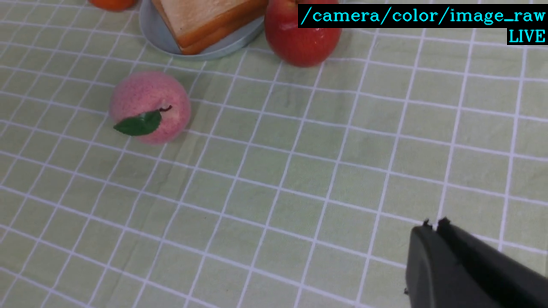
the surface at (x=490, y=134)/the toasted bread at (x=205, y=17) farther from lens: toasted bread at (x=205, y=17)
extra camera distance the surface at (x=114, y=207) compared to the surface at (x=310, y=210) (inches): 2.3
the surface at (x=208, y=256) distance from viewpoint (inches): 14.4
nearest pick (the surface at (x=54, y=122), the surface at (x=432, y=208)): surface at (x=432, y=208)
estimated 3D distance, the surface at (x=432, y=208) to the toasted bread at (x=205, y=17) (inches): 12.8
